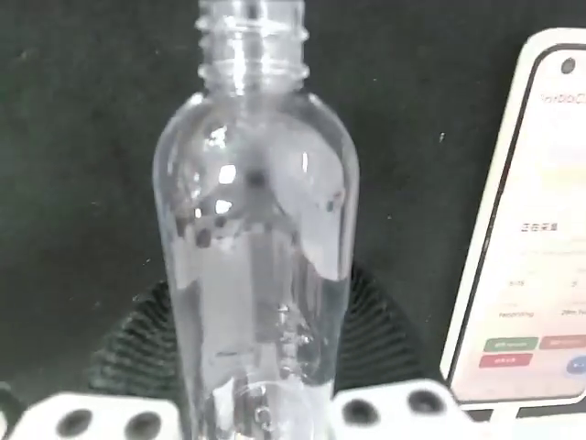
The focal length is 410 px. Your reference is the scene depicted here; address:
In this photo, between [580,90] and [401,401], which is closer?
[401,401]

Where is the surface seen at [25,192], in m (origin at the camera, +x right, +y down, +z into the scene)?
(-0.093, -0.009, 0.147)

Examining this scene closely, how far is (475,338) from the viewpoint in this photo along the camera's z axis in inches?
7.16

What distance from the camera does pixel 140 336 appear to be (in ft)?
0.32

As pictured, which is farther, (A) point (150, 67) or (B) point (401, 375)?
(A) point (150, 67)

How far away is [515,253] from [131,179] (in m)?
0.15

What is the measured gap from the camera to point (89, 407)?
0.248ft

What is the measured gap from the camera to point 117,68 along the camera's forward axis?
0.430 ft

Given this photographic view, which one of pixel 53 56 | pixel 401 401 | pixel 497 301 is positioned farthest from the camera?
pixel 497 301

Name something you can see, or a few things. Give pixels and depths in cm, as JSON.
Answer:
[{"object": "phone", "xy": [536, 237], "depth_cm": 16.1}]

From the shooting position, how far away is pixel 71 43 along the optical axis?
127 mm

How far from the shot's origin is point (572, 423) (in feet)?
0.71

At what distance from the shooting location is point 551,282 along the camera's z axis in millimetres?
169

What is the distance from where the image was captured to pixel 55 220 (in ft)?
0.50

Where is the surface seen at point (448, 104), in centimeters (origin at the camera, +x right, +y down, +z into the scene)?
(5.5, -3.9, 14.3)

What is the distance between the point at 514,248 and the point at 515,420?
10.4cm

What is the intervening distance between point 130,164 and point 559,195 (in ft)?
0.51
